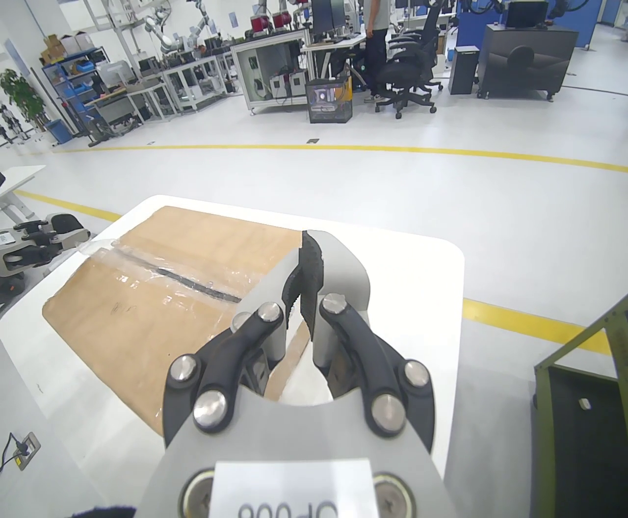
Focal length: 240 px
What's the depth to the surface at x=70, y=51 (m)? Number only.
4.084

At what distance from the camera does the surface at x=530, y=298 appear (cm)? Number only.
95.0

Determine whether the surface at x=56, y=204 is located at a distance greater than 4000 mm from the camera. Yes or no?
No.

